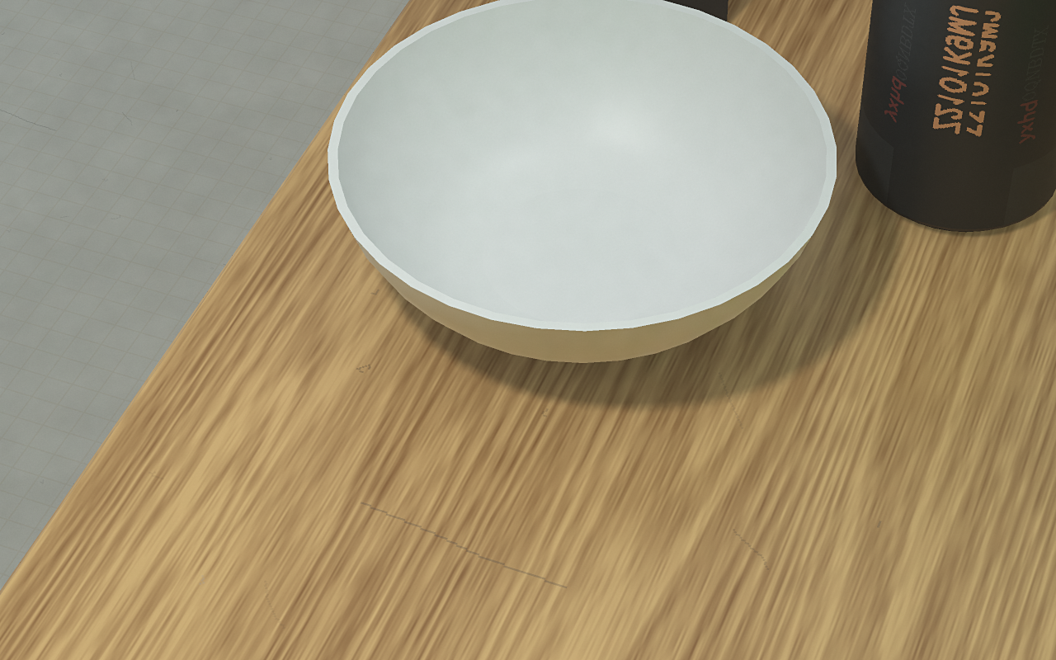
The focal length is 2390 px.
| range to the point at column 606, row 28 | 30.4 in |
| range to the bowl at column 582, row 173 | 30.4 in |
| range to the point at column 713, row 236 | 29.5 in |
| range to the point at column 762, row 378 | 28.2 in |
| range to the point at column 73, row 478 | 59.3 in |
